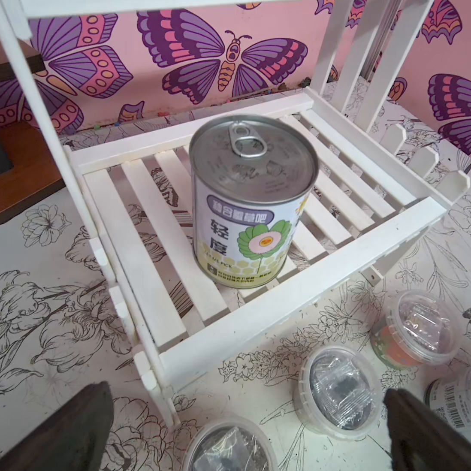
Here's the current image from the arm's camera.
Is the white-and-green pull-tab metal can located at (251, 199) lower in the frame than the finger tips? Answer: No.
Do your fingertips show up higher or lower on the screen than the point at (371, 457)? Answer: The fingertips are higher in the picture.
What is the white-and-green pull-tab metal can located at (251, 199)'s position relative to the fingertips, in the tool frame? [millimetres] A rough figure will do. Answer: The hand-frame displacement from the fingertips to the white-and-green pull-tab metal can located at (251, 199) is 2 mm to the right, 39 mm up and 75 mm forward.
